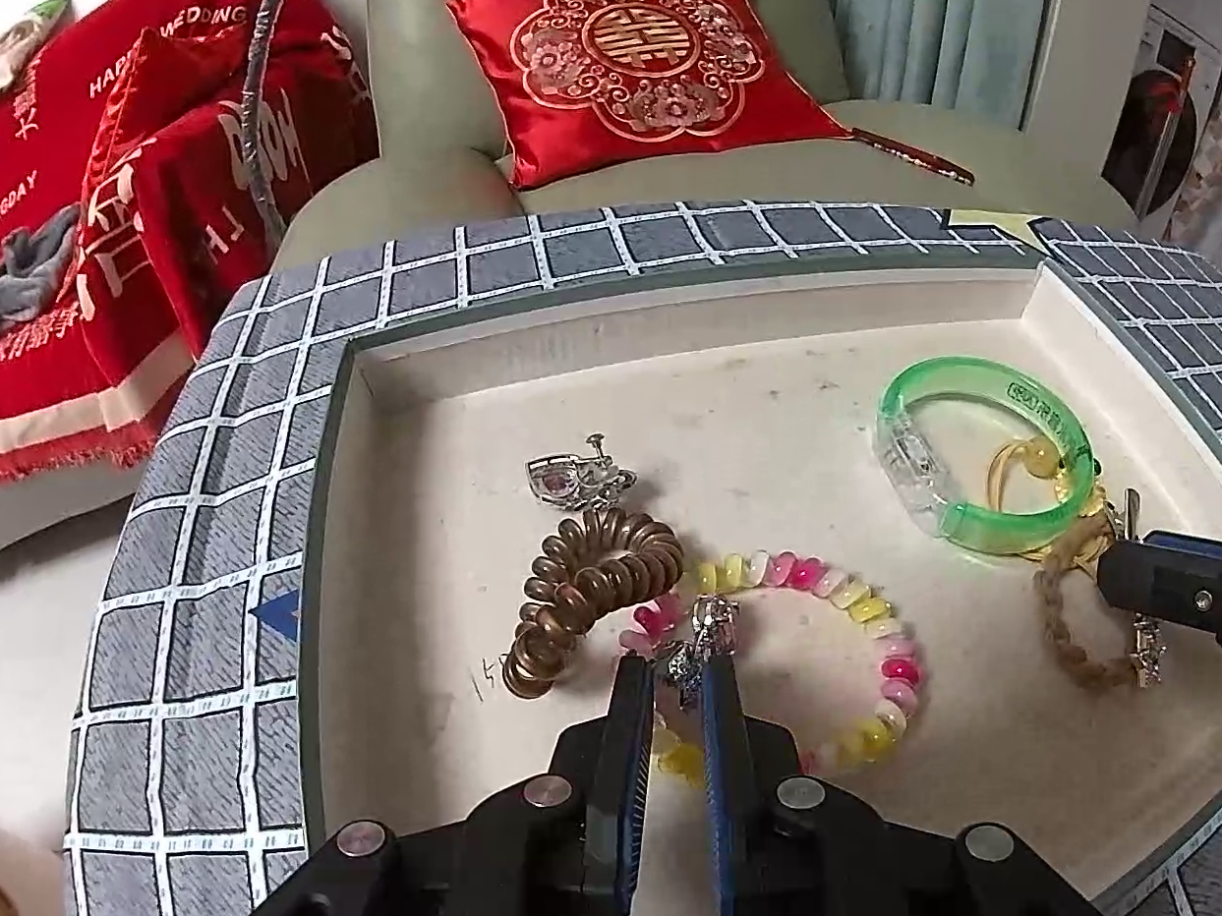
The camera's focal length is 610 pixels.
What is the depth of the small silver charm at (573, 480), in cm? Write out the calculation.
Physical size ≈ 2.4 cm
Opposite edges: (536, 497), (614, 464)
Size in the image = √((614 - 536)² + (497 - 464)²) = 85 px
Distance from the camera = focal length × physical size / size in the image = 610 × 2.4 / 85 = 17.2 cm
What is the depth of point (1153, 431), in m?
0.188
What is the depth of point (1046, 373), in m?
0.224
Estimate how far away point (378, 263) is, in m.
0.267
